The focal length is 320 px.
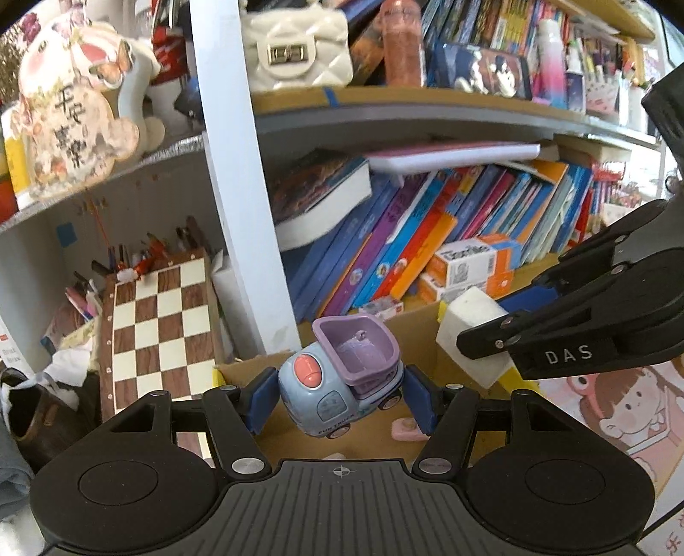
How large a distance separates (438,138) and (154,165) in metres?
0.501

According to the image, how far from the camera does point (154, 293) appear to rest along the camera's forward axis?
12.51 inches

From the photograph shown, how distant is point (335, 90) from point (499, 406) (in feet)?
0.887

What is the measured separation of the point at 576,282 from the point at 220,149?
0.265m

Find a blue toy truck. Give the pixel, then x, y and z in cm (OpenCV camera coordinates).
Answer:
(342, 378), at (0.0, 3.2, 11.9)

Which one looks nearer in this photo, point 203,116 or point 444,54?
point 203,116

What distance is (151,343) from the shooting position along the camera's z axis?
0.289m

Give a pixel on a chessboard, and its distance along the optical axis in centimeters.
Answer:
(157, 329), 29.7 centimeters

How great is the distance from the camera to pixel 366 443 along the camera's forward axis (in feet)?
1.038

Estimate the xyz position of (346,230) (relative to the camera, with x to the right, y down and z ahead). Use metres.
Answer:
(0.004, -0.081, 0.393)

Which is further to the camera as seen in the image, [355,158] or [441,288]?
[441,288]

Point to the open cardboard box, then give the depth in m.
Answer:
(423,324), 0.324 m

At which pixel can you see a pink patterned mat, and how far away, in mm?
(599, 410), 282 mm

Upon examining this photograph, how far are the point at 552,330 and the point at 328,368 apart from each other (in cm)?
8.9

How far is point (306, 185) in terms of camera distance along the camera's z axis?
0.361 m

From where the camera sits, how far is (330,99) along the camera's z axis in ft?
0.790

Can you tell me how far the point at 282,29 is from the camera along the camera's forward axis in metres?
0.201

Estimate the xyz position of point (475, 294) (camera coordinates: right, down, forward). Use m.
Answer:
(0.083, 0.000, 0.188)

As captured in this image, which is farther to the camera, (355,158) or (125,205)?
(125,205)

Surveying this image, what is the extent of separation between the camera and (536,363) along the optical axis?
4.14 inches

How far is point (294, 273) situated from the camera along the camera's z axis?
1.311 feet
